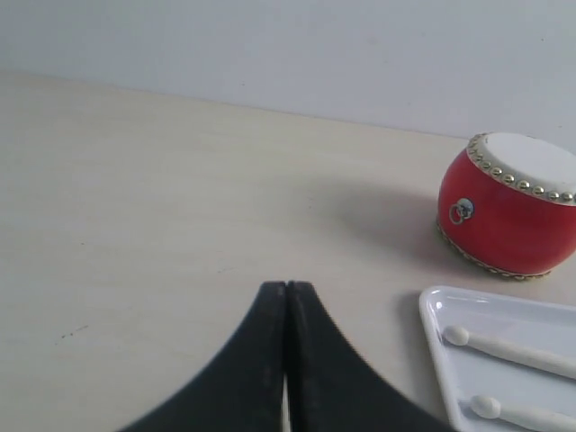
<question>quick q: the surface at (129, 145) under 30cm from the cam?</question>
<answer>Nope.</answer>
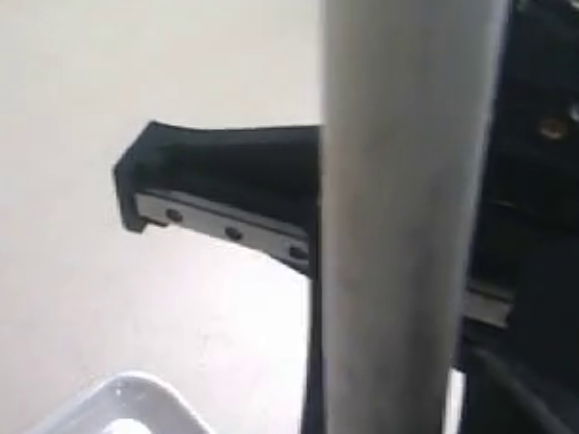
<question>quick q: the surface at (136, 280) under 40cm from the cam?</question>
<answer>Nope.</answer>
